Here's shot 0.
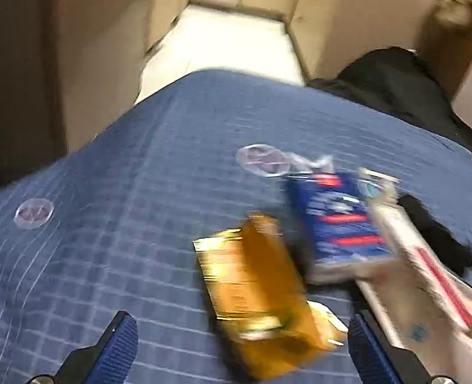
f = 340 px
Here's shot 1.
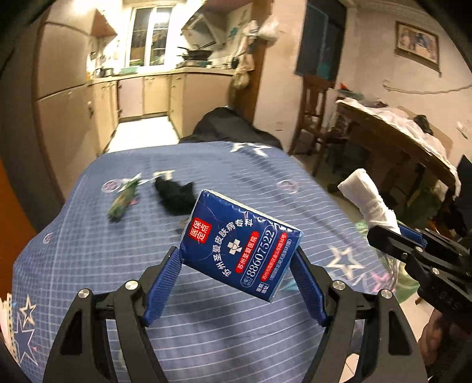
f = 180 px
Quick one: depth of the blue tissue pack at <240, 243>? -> 0.105 meters.
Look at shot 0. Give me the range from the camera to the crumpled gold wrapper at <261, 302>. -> 0.176 meters.
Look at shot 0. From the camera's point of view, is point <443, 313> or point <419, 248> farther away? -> Point <419, 248>.
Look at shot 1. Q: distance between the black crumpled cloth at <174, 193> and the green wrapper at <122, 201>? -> 0.091 meters.
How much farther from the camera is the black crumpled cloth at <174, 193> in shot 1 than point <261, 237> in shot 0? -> 0.076 meters.
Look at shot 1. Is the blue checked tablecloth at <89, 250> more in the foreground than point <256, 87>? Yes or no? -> Yes.
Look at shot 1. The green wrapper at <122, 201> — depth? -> 0.258 meters.
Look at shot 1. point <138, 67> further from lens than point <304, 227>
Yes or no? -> Yes.
